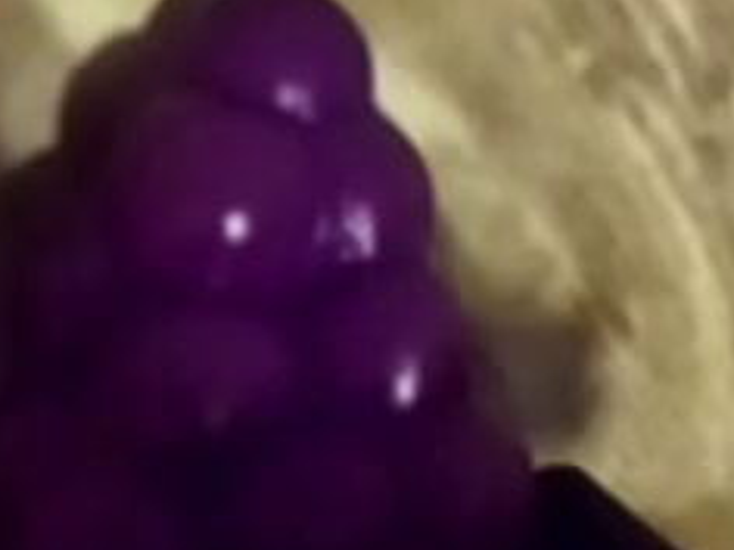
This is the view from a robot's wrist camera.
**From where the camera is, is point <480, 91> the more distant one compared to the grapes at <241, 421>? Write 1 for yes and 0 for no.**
1

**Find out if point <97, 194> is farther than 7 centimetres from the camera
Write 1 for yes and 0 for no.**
1

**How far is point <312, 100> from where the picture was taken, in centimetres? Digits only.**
11.5

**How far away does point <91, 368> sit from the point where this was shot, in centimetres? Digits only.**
10.9

